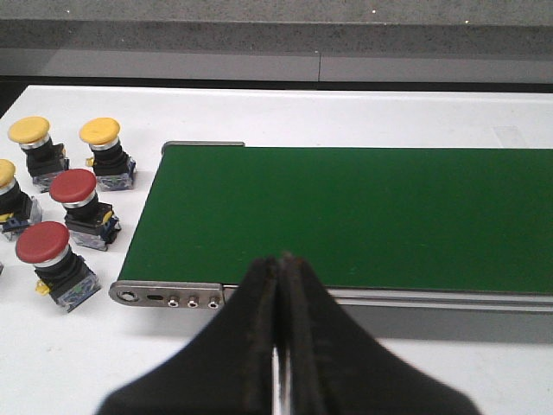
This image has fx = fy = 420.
The surface at (268, 178) from the surface at (509, 68), distance?
15.2 inches
Please tell me whether the surface at (380, 109) or the surface at (384, 258) is farther from the camera.
The surface at (380, 109)
what depth is the surface at (509, 68) at
21.8 inches
Which one is closer to the lens, the surface at (245, 44) or the surface at (268, 178), in this image?
The surface at (268, 178)
For the log: distance between the surface at (384, 258) and the surface at (245, 44)?
13.8 inches
what depth is the surface at (148, 377) at
2.5 inches
How far away from the viewer does the surface at (405, 124) sit?
20.9 inches
Next, the distance between the surface at (148, 377) and the surface at (380, 109).
20.9 inches
